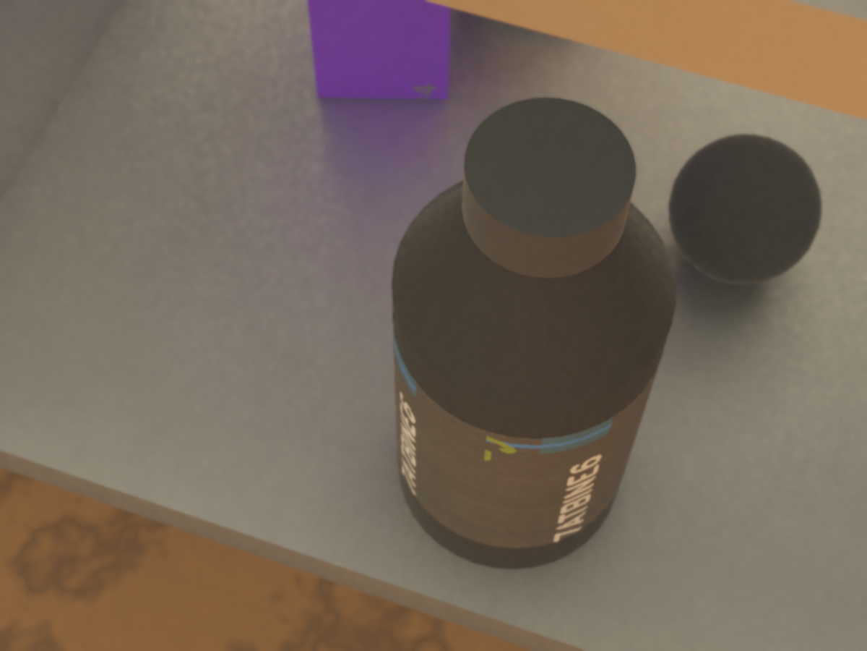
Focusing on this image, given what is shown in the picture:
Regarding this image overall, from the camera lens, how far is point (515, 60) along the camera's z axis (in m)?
0.416

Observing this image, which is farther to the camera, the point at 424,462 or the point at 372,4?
the point at 372,4

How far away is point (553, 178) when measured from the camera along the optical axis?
9.37 inches

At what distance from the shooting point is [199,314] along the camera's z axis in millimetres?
371

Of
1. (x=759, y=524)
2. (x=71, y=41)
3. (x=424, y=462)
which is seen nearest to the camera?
(x=424, y=462)

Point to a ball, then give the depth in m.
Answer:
(745,209), 0.346 m

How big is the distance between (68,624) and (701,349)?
0.585 ft

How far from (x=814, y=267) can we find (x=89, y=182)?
20.5cm

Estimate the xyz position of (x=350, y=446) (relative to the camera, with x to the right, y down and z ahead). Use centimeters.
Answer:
(-2.1, 3.1, 35.3)

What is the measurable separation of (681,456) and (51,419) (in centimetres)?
16.3

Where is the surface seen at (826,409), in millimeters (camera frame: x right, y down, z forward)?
(102, 22, 359)

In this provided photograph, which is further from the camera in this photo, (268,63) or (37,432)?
(268,63)

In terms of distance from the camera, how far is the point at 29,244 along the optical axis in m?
0.382

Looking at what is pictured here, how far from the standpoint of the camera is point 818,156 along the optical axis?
399mm

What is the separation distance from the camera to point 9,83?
14.73 inches

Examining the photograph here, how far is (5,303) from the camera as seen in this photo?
0.373 m

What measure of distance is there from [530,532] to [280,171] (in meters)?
0.138

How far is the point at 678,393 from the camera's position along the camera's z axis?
1.184 ft
